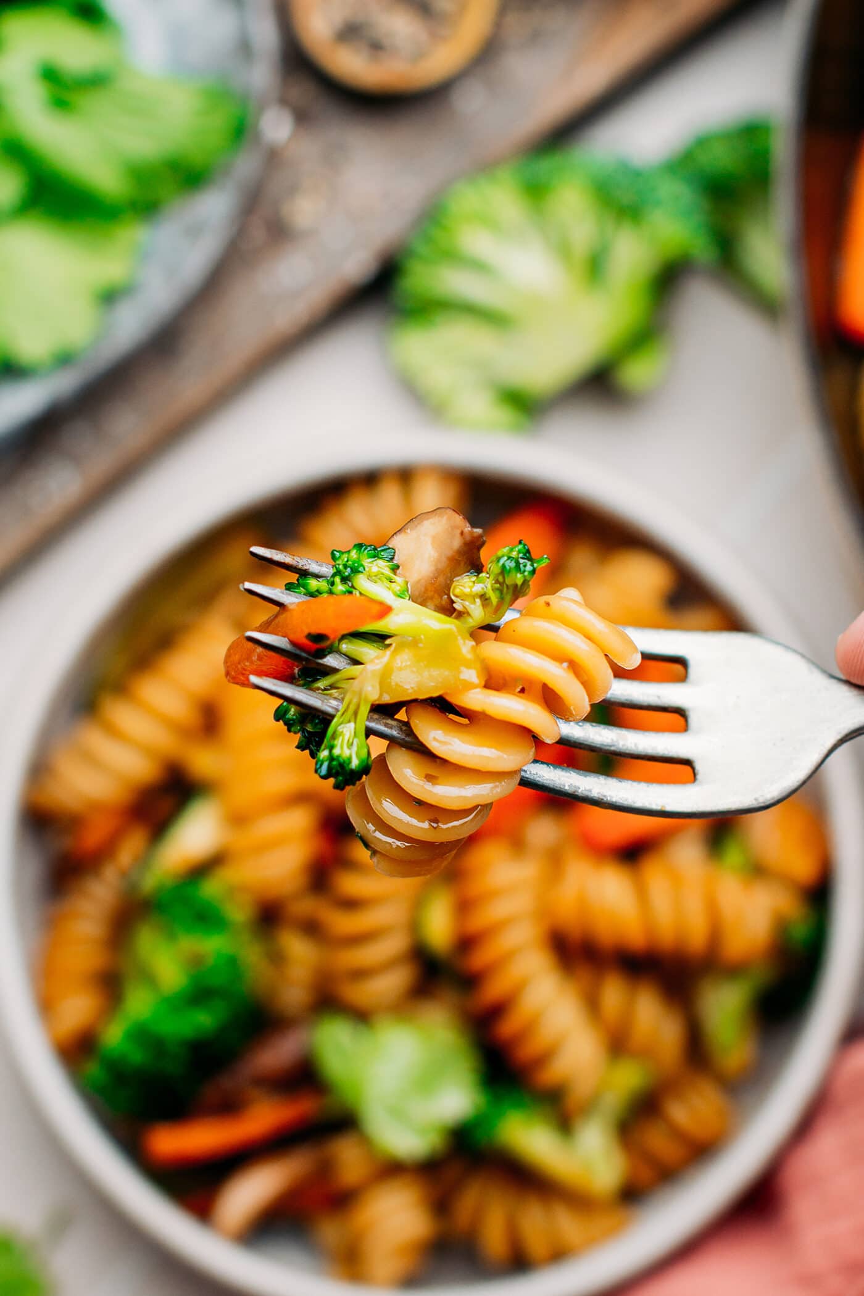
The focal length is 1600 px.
(1) I want to know how far the point at <483, 679> is from the green vegetable at pixel <539, 280>. Measure in mm. A rough figure will do. Return JSON.
Solution: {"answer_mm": 139}
(2) How far away does the fusilli pasta spiral at pixel <486, 734> sit from the point where this was shot? Measure in mm. A rough figure will do. Return JSON.
Solution: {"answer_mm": 214}
(3) How much farther away does the green vegetable at pixel <539, 280> sit than the fork tine at pixel <618, 792>? Measure in mm. A rough figure will do. Return JSON.
Solution: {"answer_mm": 109}
(4) is the point at <13, 359> closer than 200 mm to the camera
Return JSON.
Solution: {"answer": false}
(5) Camera-to-sliced mushroom at pixel <259, 1067> range? Measure in mm. A rough figure will do. Return JSON.
Solution: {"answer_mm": 297}
(6) So how far away from us is the point at <483, 679> in this picture? Measure in mm. A rough figure will do. Return JSON.
Solution: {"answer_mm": 216}
(7) The sliced carrot at pixel <227, 1132> — depth? Measure in mm. A rough figure will do. Return JSON.
Solution: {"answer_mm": 295}
